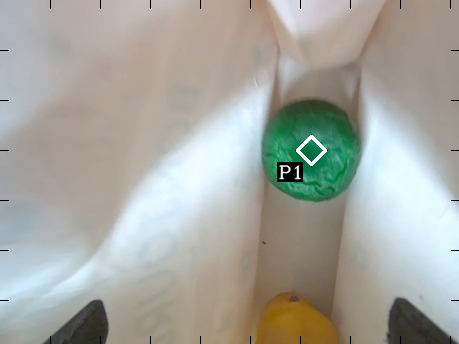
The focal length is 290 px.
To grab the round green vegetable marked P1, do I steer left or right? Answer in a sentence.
Relative to the gripper, the round green vegetable marked P1 is on the right.
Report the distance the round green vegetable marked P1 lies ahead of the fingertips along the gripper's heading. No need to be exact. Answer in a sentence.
Depth-wise, along the approach, the round green vegetable marked P1 lies in front of the fingers by 0.10 metres.
